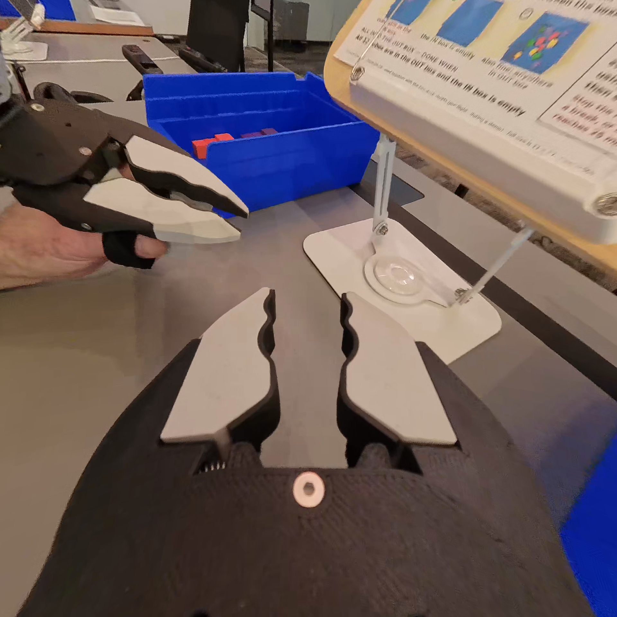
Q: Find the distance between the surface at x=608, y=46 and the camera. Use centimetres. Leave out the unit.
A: 14.6
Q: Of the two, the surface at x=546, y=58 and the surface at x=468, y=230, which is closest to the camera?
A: surface at x=546, y=58
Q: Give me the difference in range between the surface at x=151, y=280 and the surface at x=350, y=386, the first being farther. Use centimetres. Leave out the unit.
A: 20.3
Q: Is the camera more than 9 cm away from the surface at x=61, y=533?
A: no
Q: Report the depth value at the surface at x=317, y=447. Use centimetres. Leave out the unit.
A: 20.5
